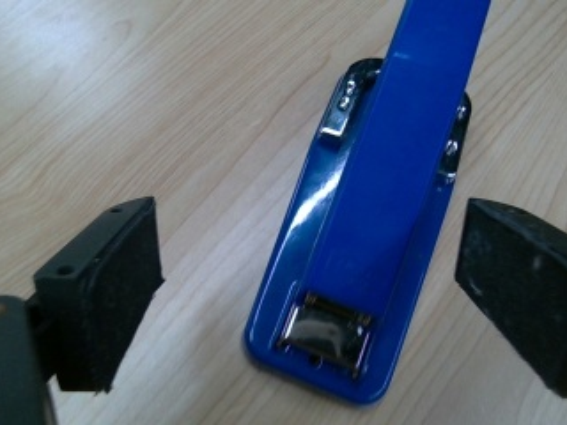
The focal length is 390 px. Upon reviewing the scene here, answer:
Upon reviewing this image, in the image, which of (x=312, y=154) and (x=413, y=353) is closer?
(x=413, y=353)

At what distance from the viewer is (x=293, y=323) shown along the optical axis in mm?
118

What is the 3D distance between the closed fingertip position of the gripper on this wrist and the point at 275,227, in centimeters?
3.9

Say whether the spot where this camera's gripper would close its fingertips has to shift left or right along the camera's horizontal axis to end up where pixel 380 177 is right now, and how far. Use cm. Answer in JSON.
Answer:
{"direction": "right", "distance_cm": 2.3}

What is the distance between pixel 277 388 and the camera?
0.413 feet

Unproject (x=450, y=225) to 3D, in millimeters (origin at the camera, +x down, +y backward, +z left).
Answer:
(5, -151, -65)

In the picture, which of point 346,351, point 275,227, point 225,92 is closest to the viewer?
point 346,351

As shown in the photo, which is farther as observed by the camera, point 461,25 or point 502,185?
point 502,185

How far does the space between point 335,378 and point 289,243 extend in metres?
0.047

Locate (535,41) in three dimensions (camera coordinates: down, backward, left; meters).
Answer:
(-0.084, -0.193, -0.124)

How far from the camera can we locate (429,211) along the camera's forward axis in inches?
5.68

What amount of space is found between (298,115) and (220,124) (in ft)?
0.114

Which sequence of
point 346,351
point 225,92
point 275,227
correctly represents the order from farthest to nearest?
point 225,92, point 275,227, point 346,351

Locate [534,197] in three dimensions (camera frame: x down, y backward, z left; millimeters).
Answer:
(-6, -157, -100)

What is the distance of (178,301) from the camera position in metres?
0.136

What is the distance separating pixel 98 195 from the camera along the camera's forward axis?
0.153 m

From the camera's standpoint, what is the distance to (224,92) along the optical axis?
0.176m

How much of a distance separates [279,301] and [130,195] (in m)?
0.074

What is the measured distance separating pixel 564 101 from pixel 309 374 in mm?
166

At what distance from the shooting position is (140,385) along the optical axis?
0.125 meters

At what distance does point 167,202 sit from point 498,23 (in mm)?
186

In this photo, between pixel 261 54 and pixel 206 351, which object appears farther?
pixel 261 54

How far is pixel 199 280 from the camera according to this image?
14.0 centimetres

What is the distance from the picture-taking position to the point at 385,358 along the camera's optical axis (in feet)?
0.407

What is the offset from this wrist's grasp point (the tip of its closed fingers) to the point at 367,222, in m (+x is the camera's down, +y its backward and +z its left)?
(0.001, 0.000, -0.018)

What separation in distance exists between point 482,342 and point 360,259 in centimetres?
6.0

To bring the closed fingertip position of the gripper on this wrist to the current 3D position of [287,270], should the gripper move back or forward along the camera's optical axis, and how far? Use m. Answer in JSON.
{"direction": "forward", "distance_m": 0.024}
